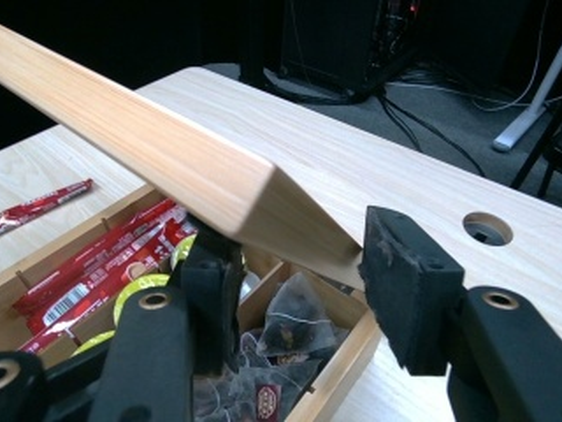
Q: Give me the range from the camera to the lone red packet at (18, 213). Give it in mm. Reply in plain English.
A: 399 mm from the camera.
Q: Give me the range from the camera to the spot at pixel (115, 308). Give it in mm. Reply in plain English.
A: 245 mm from the camera.
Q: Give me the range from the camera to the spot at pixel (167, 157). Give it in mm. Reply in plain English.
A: 75 mm from the camera.
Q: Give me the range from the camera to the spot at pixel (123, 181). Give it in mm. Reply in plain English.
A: 455 mm from the camera.
